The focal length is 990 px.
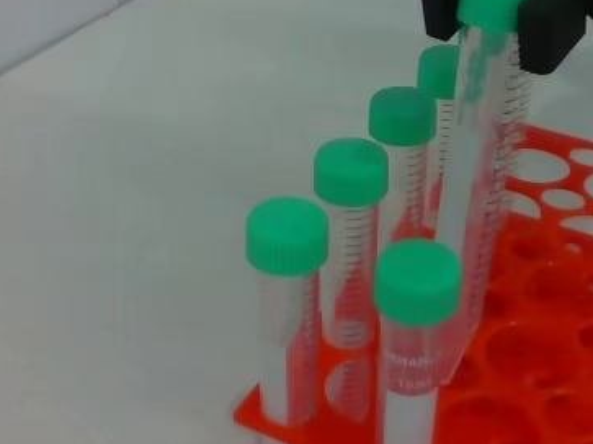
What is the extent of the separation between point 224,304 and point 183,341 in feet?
0.086

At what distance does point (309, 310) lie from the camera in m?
0.257

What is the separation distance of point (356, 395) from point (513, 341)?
2.10 inches

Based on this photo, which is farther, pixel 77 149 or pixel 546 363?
pixel 77 149

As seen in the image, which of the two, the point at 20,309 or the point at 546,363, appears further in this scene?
the point at 20,309

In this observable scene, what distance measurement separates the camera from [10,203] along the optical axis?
455 mm

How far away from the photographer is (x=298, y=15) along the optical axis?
0.630 m

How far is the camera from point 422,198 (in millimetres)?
322

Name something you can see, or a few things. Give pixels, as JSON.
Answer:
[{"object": "tube", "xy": [479, 168]}]

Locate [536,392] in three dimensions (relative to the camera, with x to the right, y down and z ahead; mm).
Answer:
(69, 49, 282)

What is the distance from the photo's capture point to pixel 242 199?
458 mm

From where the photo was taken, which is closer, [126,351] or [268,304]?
[268,304]

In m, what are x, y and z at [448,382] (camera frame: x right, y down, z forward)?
(0.045, 0.048, 0.291)

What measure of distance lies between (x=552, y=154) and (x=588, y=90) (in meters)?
0.165

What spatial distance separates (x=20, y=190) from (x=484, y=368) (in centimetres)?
25.5

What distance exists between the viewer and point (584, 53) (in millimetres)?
587

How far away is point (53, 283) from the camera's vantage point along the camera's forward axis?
408mm

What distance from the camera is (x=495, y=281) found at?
336 mm
